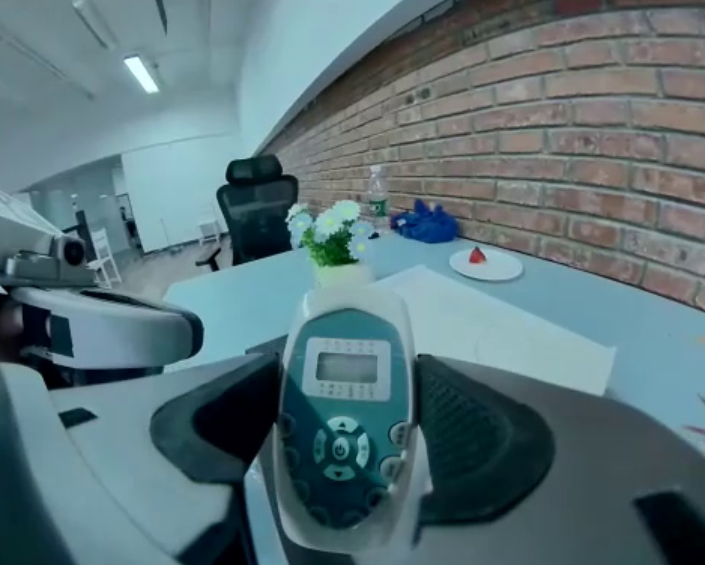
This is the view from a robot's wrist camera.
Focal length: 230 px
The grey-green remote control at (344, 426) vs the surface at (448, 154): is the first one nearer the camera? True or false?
True
